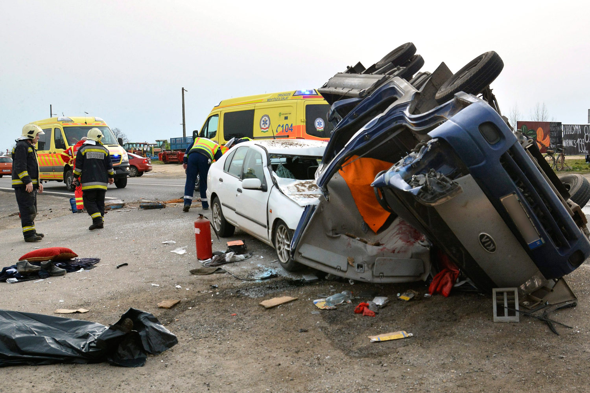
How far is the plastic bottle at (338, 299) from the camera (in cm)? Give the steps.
Edges: (325, 303), (351, 293)
Physical span ≈ 25.7 cm
Span in the image = sqrt((351 - 325)^2 + (303 - 293)^2) = 28 px
Focal length ≈ 510 px
Distance from the camera = focal length * physical span / span in the image = 510 * 25.7 / 28 = 468.1 cm
